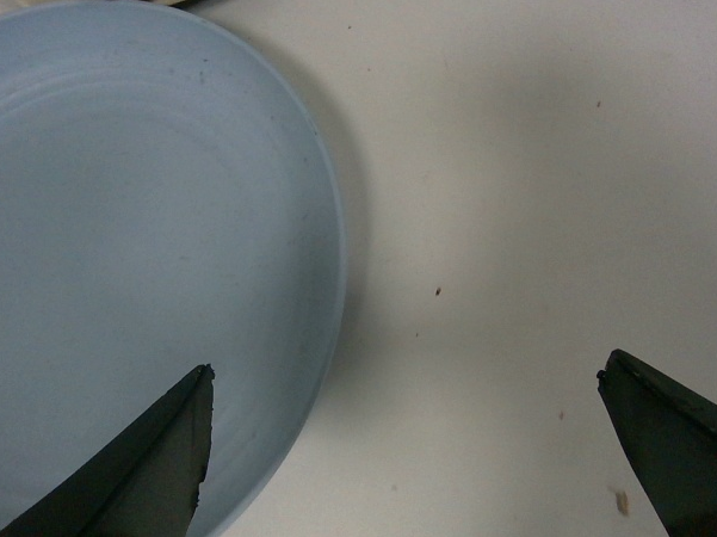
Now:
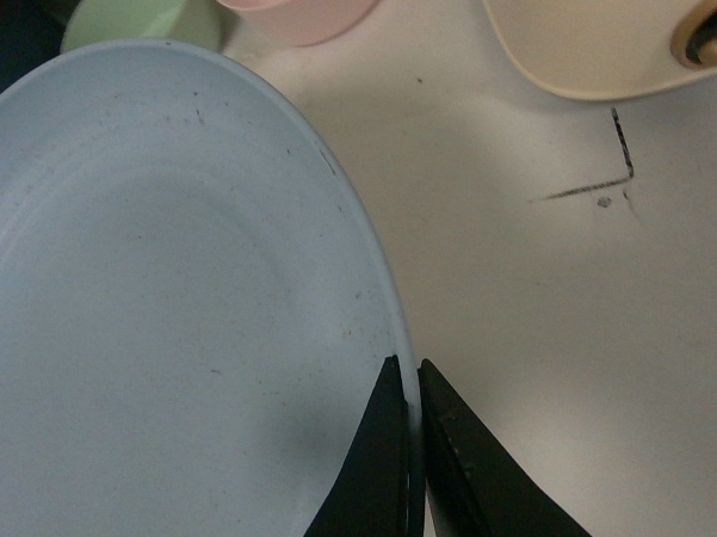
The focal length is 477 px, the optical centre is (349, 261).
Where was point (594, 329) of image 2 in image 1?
[12, 235]
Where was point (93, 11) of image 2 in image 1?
out of view
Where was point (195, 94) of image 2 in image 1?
moved
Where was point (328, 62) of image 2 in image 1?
out of view
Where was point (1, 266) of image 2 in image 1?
out of view
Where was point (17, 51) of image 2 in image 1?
out of view
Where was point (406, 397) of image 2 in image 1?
on the gripper
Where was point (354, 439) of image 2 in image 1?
on the gripper
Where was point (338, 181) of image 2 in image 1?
moved
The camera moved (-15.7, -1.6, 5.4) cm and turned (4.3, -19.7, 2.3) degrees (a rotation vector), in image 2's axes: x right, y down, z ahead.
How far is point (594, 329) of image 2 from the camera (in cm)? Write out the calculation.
Match in image 1: (12, 235)
Lens distortion: small
Corrected for the turn = (12, 235) rotated by (-4.3, 19.7, -2.3) degrees = (216, 281)
Disparity in x = 216 - 594 = -378 px
Pixels from centre = 216 - 349 = -133 px
Depth = (focal length × move right - pixels from centre × move ahead) / disparity = (477 × (-15.7) - (-133) × 5.4) / (-378) = (-7488.9 - (-718.2)) / (-378) = -6770.7 / (-378) = 17.9 cm
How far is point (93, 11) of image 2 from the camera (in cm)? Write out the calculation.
Match in image 1: out of view, so can't triangulate
Estimated depth ≈ 33.5 cm
